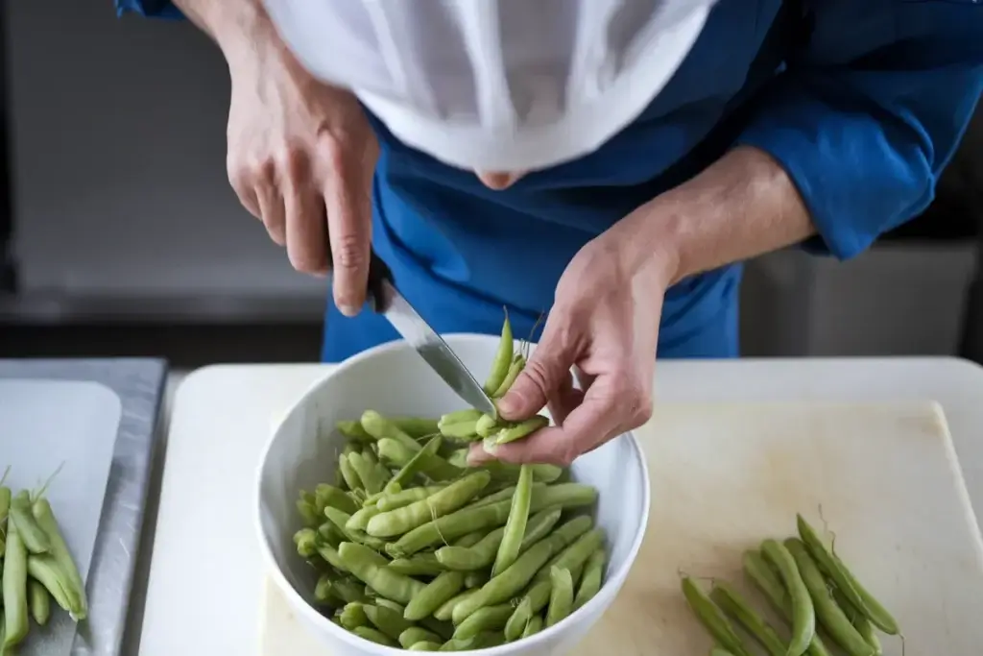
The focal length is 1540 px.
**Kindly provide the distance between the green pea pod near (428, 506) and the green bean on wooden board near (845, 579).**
About 9 in.

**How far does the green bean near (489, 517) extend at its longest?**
5 in.

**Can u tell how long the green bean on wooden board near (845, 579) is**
About 3 in.

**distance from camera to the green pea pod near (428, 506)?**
33 in, roughly.

